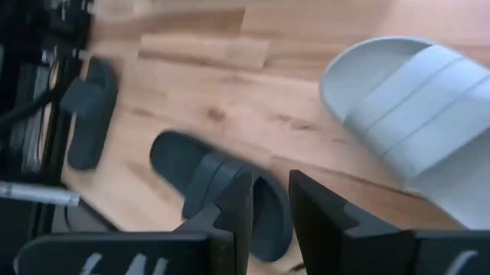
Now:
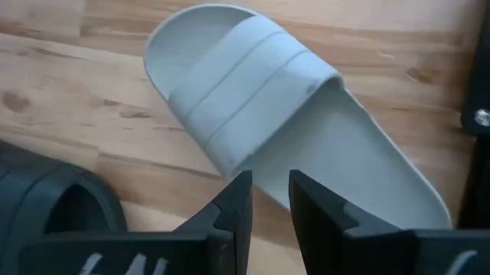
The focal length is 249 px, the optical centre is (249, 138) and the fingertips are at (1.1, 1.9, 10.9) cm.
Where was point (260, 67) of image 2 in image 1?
[444, 91]
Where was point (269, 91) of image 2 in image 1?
[452, 112]
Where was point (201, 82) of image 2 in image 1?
[381, 103]
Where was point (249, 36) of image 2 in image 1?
[430, 64]
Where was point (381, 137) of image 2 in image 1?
out of view
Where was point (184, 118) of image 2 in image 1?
[363, 132]
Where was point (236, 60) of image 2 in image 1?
[416, 85]
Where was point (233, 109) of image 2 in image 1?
[414, 127]
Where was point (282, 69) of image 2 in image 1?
[468, 92]
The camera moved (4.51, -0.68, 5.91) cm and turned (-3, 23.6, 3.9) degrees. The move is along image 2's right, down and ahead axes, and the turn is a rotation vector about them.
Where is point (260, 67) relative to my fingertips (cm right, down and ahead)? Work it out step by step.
Match in image 1: (444, 91)
Lens distortion: small
Without the rotation = (444, 91) rotated by (3, -23.6, -3.9) degrees = (311, 80)
Shift in x = 311 - 260 = 51 px
Pixels from centre = 311 - 249 = 62 px
Depth = (focal length * move right - pixels from centre * move ahead) / shift = (249 * 4.51 - 62 * 5.91) / 51 = (1122.99 - 366.42) / 51 = 756.57 / 51 = 14.8 cm
Right of the camera = (x - centre x) * depth / focal length = (260 - 249) * 14.8 / 249 = 0.7 cm
Down from the camera = (y - centre y) * depth / focal length = (67 - 138) * 14.8 / 249 = -4.2 cm
From the fingertips = (right, down, depth) - fingertips = (0.7, -4.2, 14.8) - (1.1, 1.9, 10.9) = (-0.4, -6.1, 3.9) cm
Between the fingers? no
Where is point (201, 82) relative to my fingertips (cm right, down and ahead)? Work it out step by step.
Match in image 1: (381, 103)
Lens distortion: small
Without the rotation = (381, 103) rotated by (3, -23.6, -3.9) degrees = (266, 89)
Shift in x = 266 - 201 = 65 px
Pixels from centre = 266 - 249 = 17 px
Depth = (focal length * move right - pixels from centre * move ahead) / shift = (249 * 4.51 - 17 * 5.91) / 65 = (1122.99 - 100.47) / 65 = 1022.52 / 65 = 15.7 cm
Right of the camera = (x - centre x) * depth / focal length = (201 - 249) * 15.7 / 249 = -3.0 cm
Down from the camera = (y - centre y) * depth / focal length = (82 - 138) * 15.7 / 249 = -3.5 cm
From the fingertips = (right, down, depth) - fingertips = (-3.0, -3.5, 15.7) - (1.1, 1.9, 10.9) = (-4.1, -5.4, 4.8) cm
Between the fingers? no
